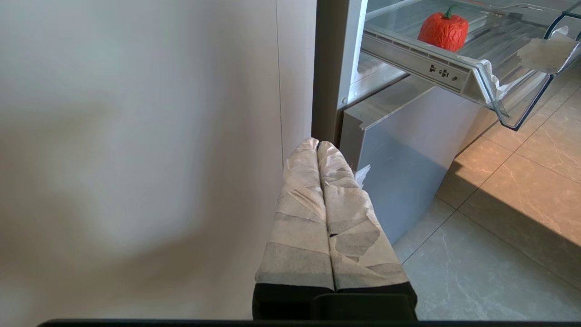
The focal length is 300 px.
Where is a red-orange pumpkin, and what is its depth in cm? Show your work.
Location: (445, 27)
Opposite edges: (426, 18), (467, 33)
Span in the image = √((467 - 426)² + (33 - 18)²) = 44 px
Physical span ≈ 7.1 cm
Depth = focal length · physical span / span in the image = 300 · 7.1 / 44 = 48.4 cm
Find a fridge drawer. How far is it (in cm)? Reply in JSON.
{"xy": [475, 77], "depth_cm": 38.4}
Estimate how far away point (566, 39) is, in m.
0.300
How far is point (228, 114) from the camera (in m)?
0.368
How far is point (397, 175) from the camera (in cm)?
70.1
